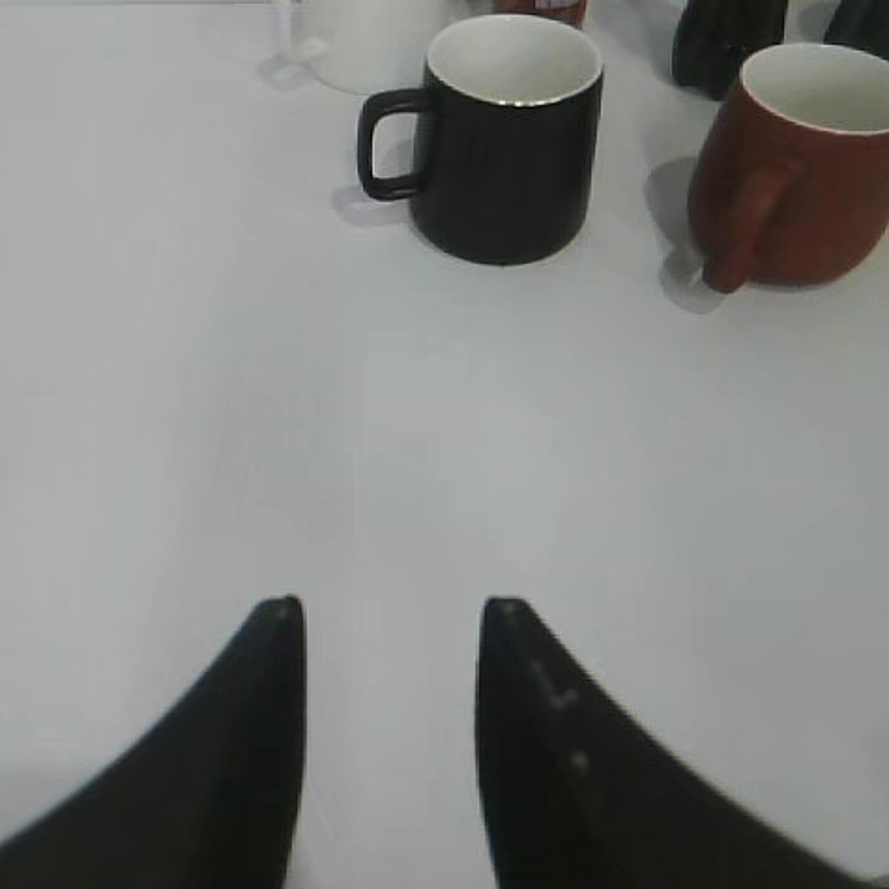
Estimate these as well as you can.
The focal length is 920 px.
Question: Going 0.56 m along the direction the fingers point: short of the dark red mug at pixel (800, 178) still? (yes/no)
Answer: no

Question: Please tell me how far I should go up or down in the gripper's own frame to center on the dark red mug at pixel (800, 178).
Answer: up 0.026 m

Question: Left or right: where is the dark red mug at pixel (800, 178) relative to the jaws?
Answer: right

